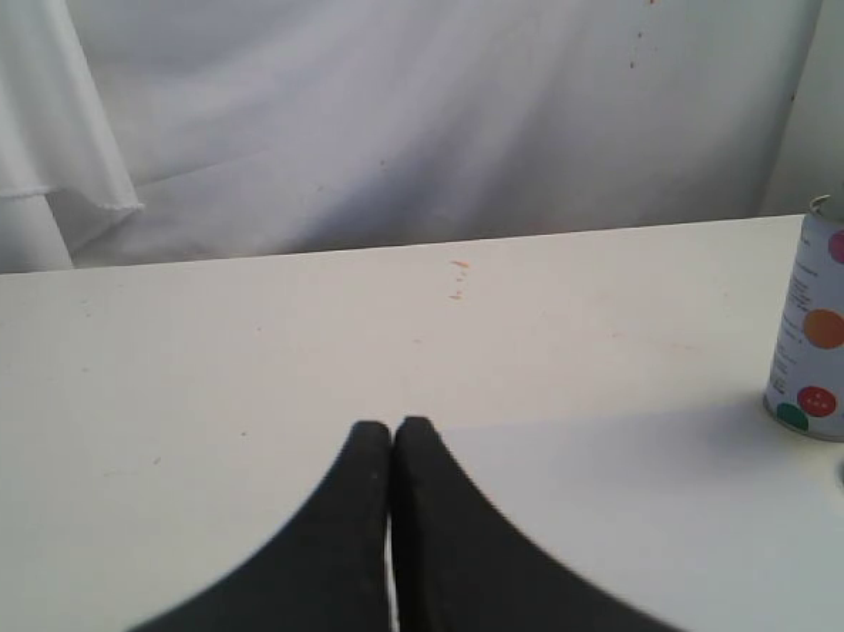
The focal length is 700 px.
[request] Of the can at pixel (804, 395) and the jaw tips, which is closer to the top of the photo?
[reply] The can at pixel (804, 395) is nearer the top of the photo than the jaw tips.
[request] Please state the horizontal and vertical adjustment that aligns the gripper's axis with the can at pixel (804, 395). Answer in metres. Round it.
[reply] The gripper should go 0.24 metres to the right and 0.12 metres down.
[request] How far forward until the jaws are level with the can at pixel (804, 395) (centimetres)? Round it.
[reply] The can at pixel (804, 395): 27 centimetres.
